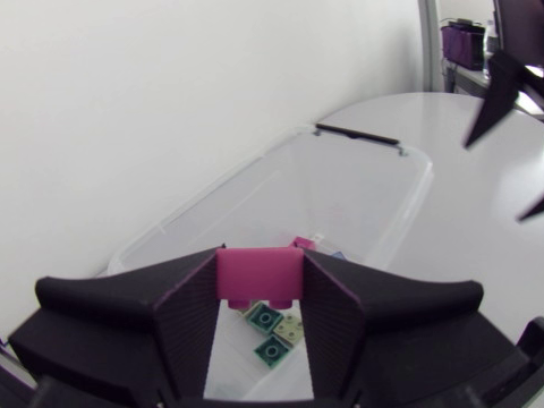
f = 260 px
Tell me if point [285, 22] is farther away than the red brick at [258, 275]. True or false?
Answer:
true
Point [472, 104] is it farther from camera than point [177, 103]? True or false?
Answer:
true
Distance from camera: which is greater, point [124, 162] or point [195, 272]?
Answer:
point [124, 162]
